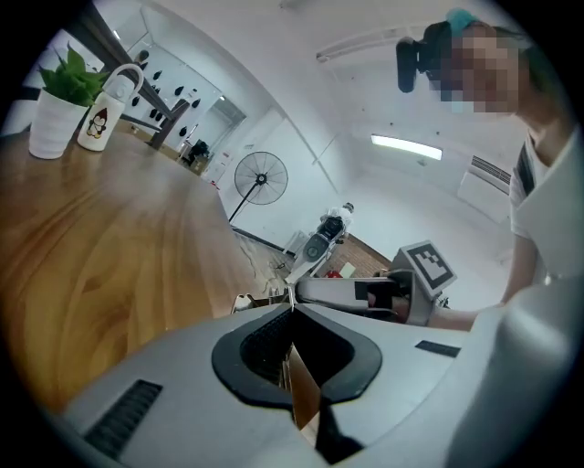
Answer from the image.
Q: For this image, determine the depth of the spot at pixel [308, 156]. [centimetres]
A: 251.1 centimetres
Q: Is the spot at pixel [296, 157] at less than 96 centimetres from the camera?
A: no
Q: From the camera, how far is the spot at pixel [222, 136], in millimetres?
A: 5397 millimetres
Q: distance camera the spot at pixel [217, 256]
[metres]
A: 0.240 metres
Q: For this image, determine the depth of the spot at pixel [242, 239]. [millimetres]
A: 2458 millimetres
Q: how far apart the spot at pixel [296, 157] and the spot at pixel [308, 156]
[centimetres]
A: 30.3 centimetres
